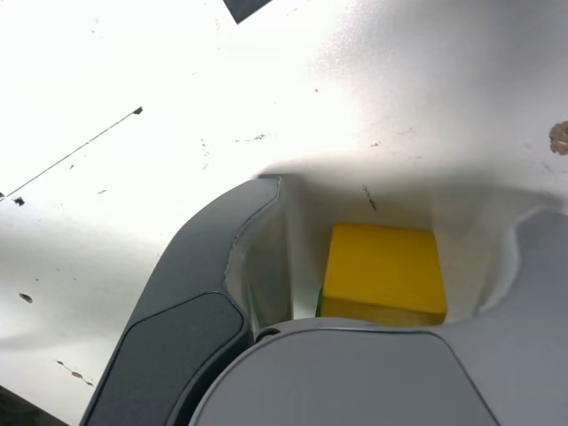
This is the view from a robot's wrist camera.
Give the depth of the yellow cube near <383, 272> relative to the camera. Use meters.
0.118m.
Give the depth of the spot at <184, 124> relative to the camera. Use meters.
0.132m.
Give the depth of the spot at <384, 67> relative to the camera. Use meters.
0.104m.
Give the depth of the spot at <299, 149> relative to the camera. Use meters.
0.128m.
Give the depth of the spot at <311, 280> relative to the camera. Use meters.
0.170m.
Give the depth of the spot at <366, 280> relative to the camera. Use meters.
0.115m.
